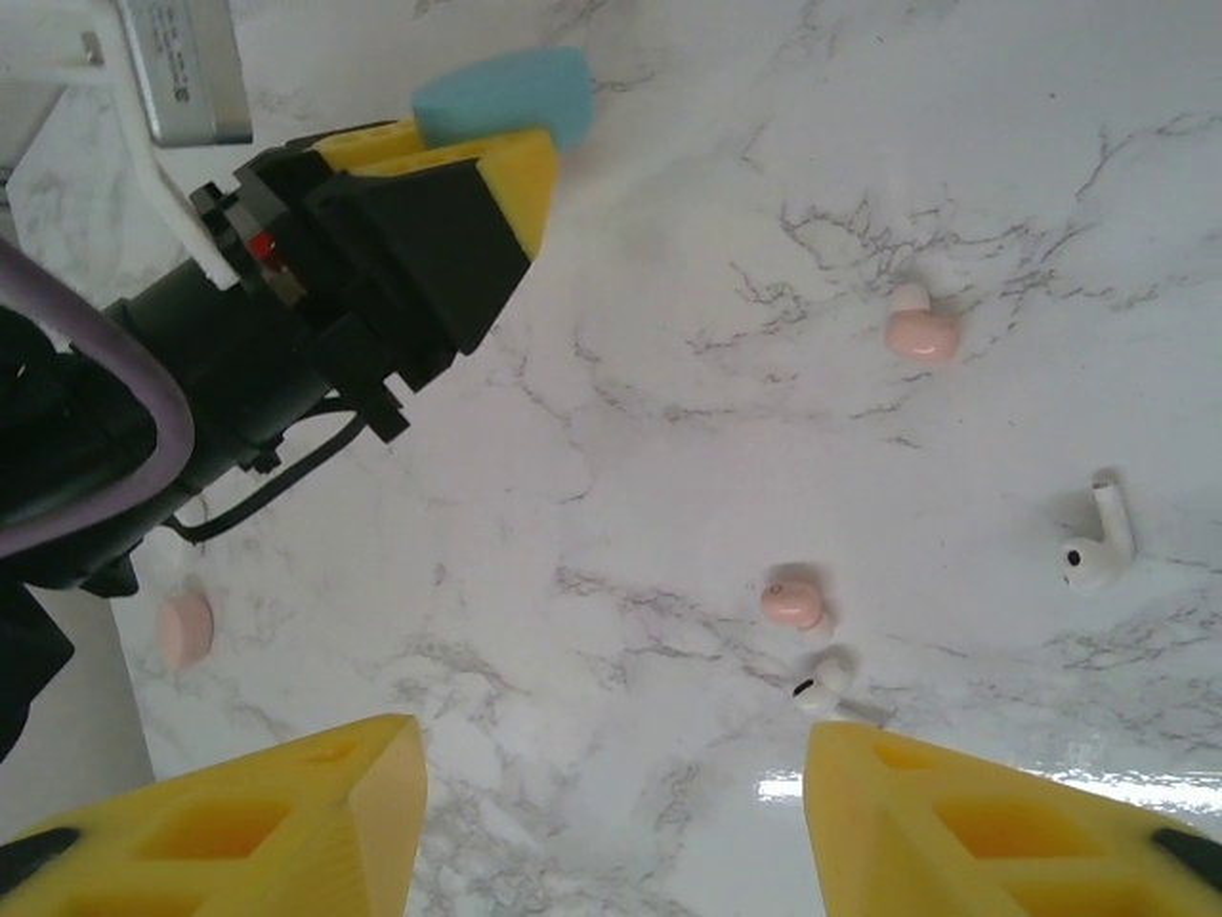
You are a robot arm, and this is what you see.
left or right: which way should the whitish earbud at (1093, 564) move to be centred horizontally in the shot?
Left.

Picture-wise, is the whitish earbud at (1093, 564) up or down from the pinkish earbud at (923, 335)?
Down.

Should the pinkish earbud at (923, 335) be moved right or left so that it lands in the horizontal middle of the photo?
Left.

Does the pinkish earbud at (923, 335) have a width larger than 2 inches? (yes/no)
No.

